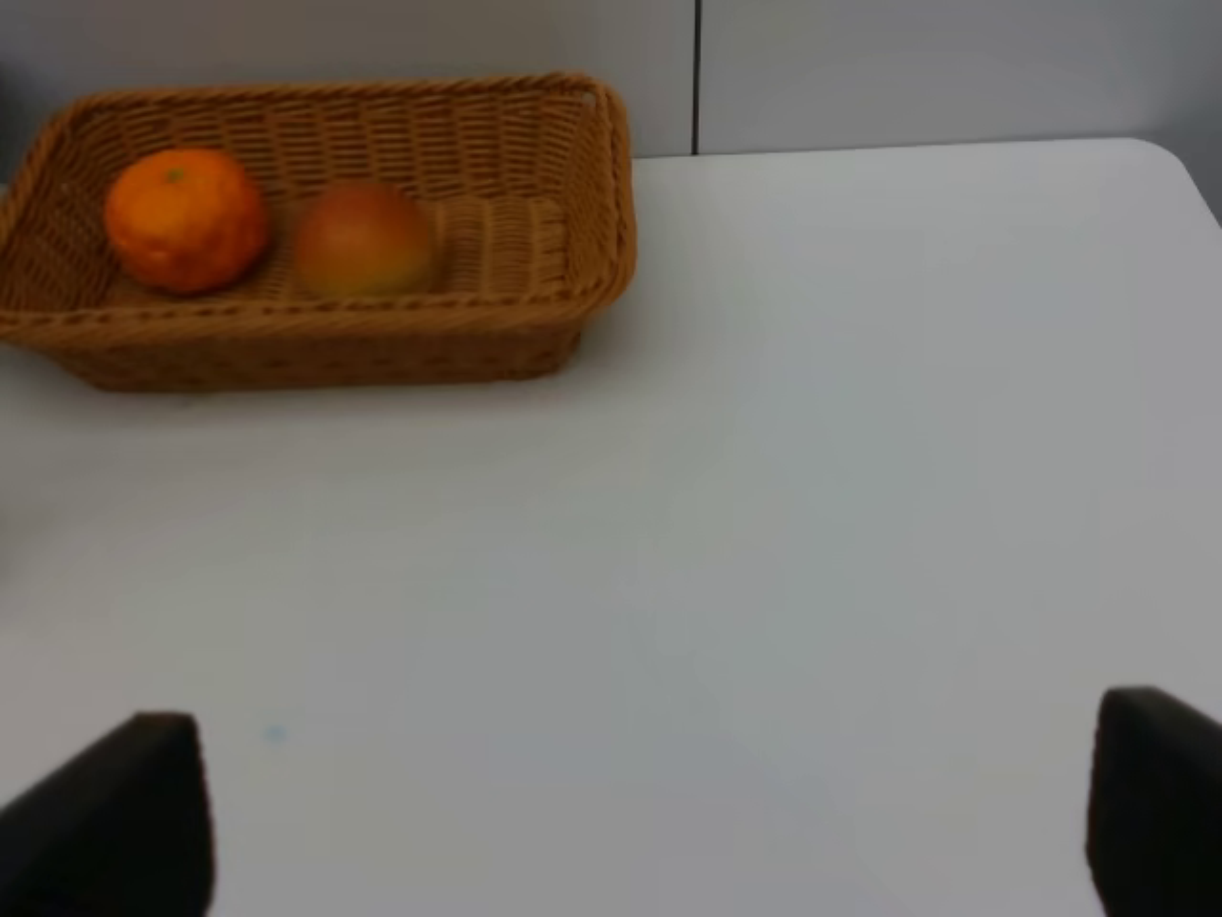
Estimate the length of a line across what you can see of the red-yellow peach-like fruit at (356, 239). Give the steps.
True span ≈ 6.6 cm
Edge pixels: (290, 246), (437, 232)
Span in pixels = √((437 - 290)² + (246 - 232)²) = 148 px
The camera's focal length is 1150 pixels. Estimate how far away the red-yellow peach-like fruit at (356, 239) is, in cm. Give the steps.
Distance from the camera = focal length × true span / span in pixels = 1150 × 6.6 / 148 = 51.3 cm
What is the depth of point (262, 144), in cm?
58.1
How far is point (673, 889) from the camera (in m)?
0.36
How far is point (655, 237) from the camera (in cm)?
59.4
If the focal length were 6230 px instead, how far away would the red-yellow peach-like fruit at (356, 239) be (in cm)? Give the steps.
Distance from the camera = focal length × true span / span in pixels = 6230 × 6.6 / 148 = 277.8 cm
